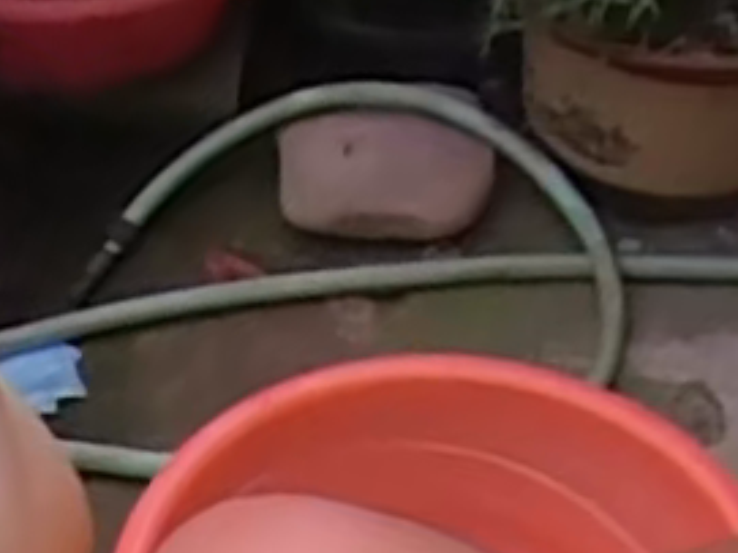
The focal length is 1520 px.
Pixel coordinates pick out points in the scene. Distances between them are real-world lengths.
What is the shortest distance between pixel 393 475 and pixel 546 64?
1.074 ft

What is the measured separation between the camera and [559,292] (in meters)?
1.149

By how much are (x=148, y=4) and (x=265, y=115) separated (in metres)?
0.132

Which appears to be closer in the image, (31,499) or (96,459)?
(31,499)

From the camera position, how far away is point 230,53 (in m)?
1.217

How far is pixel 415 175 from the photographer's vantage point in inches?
46.88

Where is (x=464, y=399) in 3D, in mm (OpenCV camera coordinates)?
(57, 75, 935)

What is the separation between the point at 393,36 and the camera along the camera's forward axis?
4.056ft

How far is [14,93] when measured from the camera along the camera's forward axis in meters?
1.270

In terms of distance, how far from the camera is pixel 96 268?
3.857ft

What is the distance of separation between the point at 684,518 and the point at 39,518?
0.378m

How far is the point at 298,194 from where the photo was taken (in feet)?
3.918

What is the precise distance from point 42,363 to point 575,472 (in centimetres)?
41.1

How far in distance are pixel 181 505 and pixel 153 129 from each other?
498 millimetres

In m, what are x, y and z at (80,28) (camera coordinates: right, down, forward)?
(-0.229, -0.197, 1.199)

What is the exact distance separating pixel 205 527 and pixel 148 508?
48.1 cm

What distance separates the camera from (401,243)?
3.854 feet

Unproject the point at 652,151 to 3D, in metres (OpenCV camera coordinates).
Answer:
(0.202, -0.090, 1.130)

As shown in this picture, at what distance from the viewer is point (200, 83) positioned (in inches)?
49.14

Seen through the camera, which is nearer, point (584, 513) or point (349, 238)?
point (584, 513)

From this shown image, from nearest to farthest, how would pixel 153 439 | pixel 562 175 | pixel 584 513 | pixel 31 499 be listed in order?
1. pixel 31 499
2. pixel 584 513
3. pixel 153 439
4. pixel 562 175

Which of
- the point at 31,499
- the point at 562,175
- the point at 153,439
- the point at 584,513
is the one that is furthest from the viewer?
the point at 562,175
